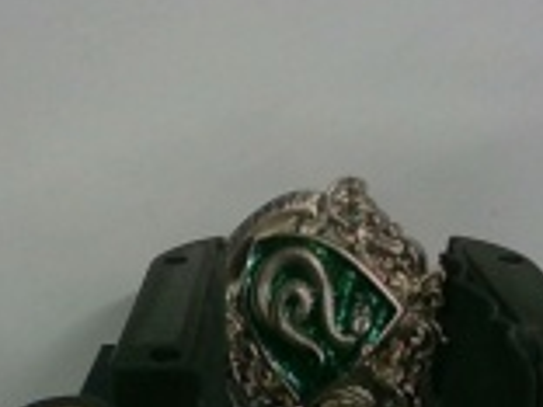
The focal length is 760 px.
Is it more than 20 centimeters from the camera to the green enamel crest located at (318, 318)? no
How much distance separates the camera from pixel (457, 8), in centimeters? Its depth is about 15.2 centimeters.
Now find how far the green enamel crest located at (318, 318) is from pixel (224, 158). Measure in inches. Just about 1.9 inches.
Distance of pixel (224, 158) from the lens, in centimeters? 13.6 centimeters.
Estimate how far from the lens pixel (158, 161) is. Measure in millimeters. Around 136 millimeters.
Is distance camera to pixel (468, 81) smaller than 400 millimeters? yes
